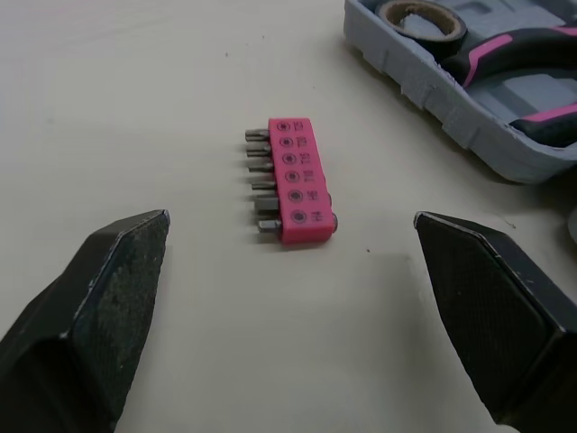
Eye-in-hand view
### Does the width of the pink plastic bit holder at (302, 176) exceed 5.1 centimetres? Reply YES or NO.
NO

### please estimate depth for the pink plastic bit holder at (302, 176)
Roughly is fine.
11 centimetres

